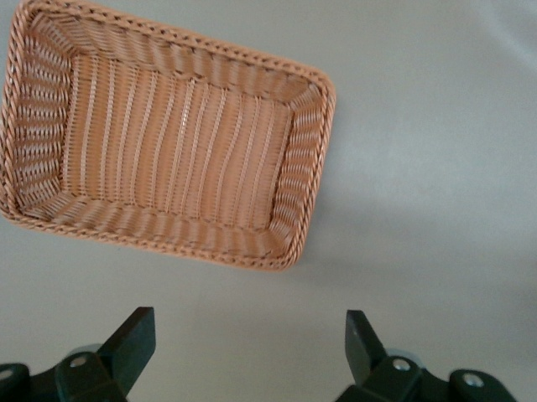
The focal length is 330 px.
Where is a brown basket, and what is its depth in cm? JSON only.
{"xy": [152, 136], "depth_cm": 40.9}
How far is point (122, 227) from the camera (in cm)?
38.6
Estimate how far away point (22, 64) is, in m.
0.331
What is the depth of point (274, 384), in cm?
49.2
